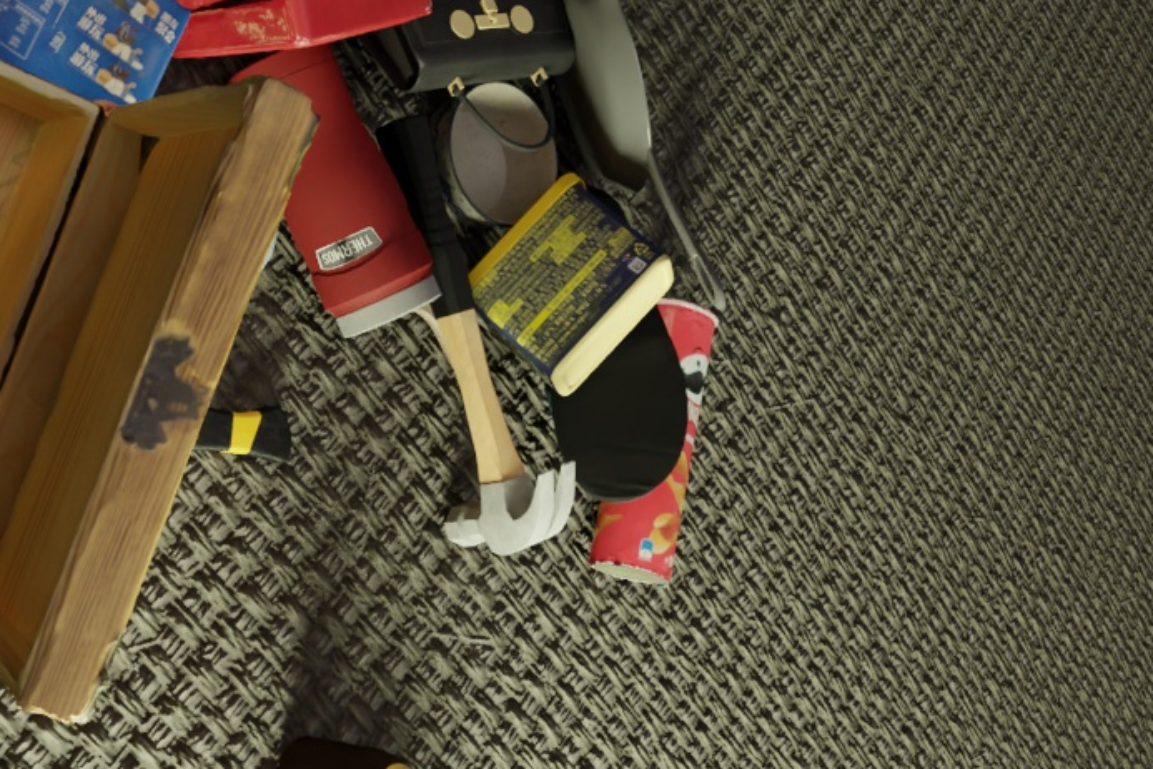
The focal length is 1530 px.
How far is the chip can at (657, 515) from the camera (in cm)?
127.8
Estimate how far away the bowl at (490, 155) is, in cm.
119.6
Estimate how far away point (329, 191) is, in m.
1.05
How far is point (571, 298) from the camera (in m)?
1.13
